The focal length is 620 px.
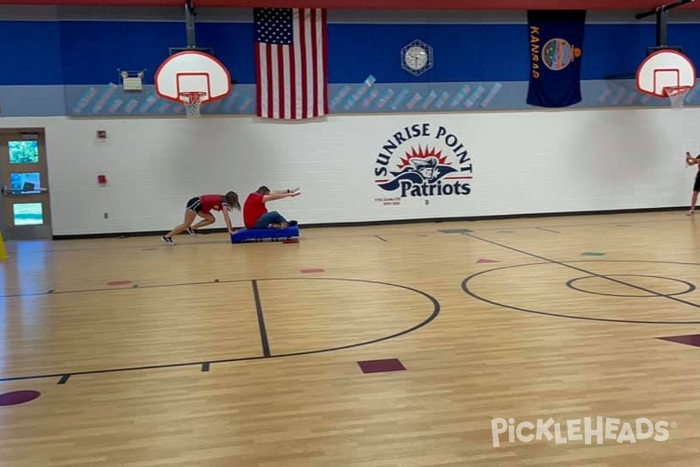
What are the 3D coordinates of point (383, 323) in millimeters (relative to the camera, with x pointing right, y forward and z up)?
(271, 4984, -728)

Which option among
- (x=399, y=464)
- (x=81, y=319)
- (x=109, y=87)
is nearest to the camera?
(x=399, y=464)

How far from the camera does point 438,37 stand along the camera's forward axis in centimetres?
1338

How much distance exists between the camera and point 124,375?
151 inches

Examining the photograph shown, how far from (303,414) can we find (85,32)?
447 inches

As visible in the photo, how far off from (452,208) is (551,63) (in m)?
3.89

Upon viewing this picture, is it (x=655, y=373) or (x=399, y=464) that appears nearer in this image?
(x=399, y=464)

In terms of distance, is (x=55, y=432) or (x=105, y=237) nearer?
(x=55, y=432)

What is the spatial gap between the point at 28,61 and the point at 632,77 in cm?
1267

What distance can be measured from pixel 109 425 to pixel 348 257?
5923 mm

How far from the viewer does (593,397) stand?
3201 millimetres

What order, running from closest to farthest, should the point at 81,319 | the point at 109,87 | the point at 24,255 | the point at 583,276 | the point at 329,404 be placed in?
the point at 329,404 → the point at 81,319 → the point at 583,276 → the point at 24,255 → the point at 109,87

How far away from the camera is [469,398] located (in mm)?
3254

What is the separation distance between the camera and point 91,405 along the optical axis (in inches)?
130

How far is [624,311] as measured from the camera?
510 centimetres

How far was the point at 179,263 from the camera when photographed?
8727 mm

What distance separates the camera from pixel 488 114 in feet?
45.0

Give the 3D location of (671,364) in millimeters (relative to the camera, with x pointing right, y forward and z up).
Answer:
(1935, 3709, -788)

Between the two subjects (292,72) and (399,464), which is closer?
(399,464)

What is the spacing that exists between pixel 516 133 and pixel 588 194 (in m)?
2.24

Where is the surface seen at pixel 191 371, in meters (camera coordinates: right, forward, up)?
(-1.00, 3.88, -0.87)

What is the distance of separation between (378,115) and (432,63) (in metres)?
1.61

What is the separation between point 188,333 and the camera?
15.9 ft
